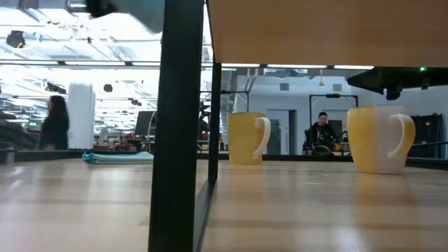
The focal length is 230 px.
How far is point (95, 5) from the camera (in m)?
0.408
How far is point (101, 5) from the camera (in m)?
0.410
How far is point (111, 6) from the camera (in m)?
0.426
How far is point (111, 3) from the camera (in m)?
0.428
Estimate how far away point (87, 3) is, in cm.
38.3
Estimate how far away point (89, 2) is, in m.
0.378
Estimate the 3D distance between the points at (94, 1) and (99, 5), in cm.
1.5
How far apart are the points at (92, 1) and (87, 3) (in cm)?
1.5
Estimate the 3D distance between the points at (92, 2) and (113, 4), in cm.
5.5
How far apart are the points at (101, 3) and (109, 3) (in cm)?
2.3
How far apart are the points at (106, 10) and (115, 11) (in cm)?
1.6
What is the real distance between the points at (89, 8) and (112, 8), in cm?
4.7
